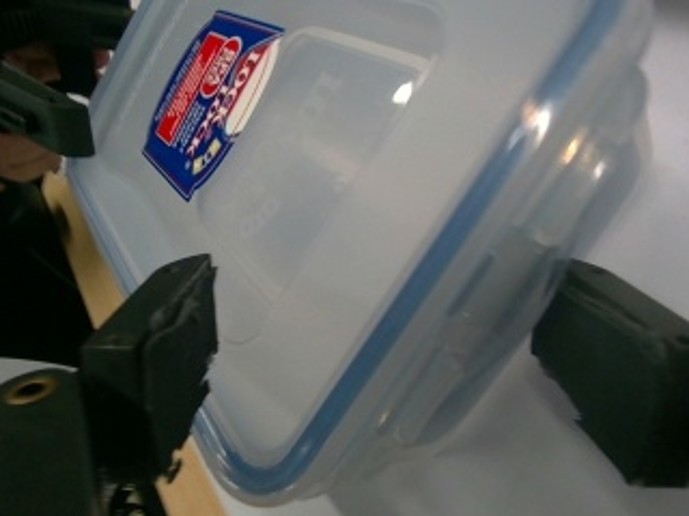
the spot at pixel (664, 91) behind the spot at pixel (22, 495) (depth): 8.7 cm
the spot at pixel (664, 91) / the spot at pixel (35, 121) distance: 21.1 cm
the spot at pixel (408, 317) to the spot at pixel (35, 454) dist: 6.0 cm
depth of the spot at pixel (655, 33): 13.9 cm
the spot at pixel (35, 454) z-depth: 5.1 cm
depth of the spot at pixel (395, 486): 14.5 cm
far object the spot at pixel (35, 121) vs the spot at pixel (408, 317): the spot at pixel (35, 121)
